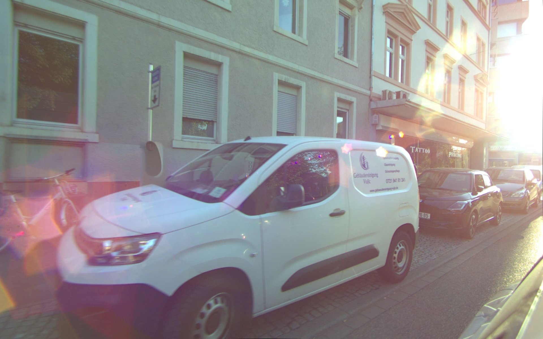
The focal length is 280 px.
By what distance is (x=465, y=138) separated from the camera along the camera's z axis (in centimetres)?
1850

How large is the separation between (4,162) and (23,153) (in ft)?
0.89

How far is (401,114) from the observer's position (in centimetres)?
1287

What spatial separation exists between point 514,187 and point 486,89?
648 inches

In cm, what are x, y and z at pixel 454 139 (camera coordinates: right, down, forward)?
(1161, -159, 1742)

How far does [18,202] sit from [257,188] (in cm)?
354

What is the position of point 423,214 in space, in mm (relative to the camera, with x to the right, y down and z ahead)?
(3483, 1039, 6271)

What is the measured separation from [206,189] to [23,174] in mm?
4220

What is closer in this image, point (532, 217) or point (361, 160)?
point (361, 160)

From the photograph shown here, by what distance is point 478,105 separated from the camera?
71.1ft

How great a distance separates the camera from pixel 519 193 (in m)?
9.89

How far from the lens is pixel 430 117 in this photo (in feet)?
44.4

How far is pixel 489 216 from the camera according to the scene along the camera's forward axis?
714 centimetres

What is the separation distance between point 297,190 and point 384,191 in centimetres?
110

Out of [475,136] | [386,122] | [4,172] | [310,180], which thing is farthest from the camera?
[475,136]

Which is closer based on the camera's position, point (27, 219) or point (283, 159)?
point (283, 159)

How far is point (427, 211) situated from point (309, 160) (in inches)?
176

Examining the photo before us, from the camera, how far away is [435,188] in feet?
21.9

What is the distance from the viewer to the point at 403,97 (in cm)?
1231

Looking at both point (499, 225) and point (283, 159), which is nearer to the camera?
point (283, 159)

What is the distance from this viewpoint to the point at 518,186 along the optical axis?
9.89 m

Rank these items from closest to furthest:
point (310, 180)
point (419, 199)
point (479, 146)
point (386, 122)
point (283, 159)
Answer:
1. point (283, 159)
2. point (310, 180)
3. point (419, 199)
4. point (386, 122)
5. point (479, 146)

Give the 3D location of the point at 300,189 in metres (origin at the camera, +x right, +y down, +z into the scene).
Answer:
(0.38, 0.27, 3.26)
